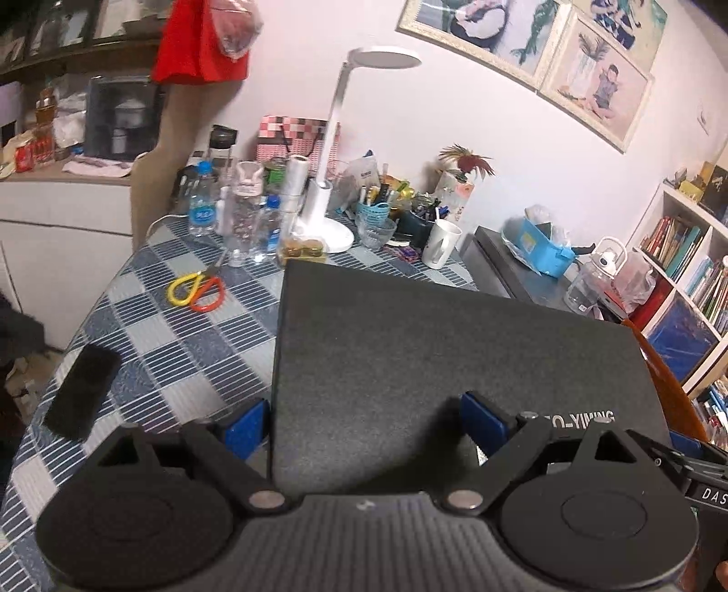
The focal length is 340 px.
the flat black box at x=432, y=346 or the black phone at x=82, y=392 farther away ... black phone
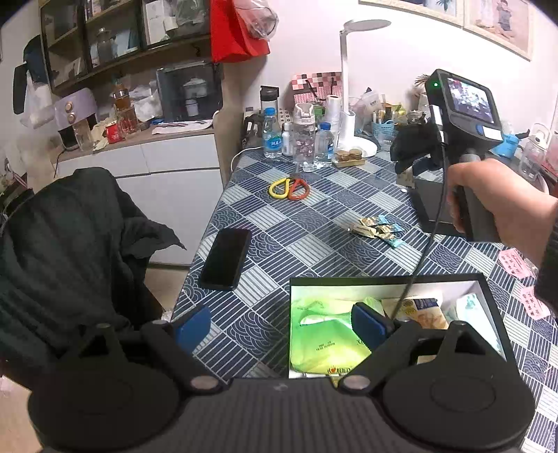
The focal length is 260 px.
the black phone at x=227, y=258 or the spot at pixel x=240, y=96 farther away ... spot at pixel x=240, y=96
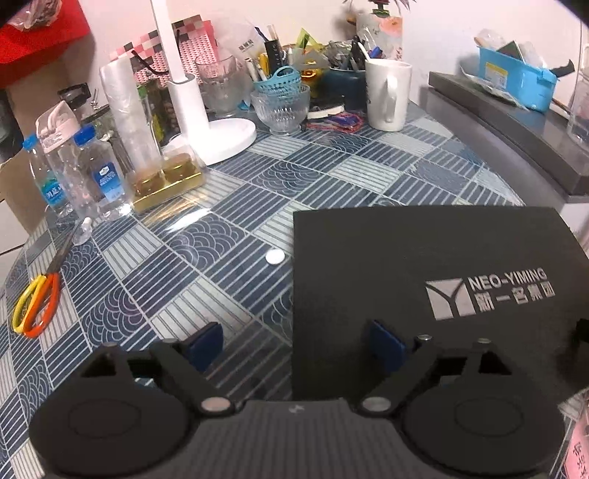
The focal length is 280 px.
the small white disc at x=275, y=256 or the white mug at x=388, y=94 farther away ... white mug
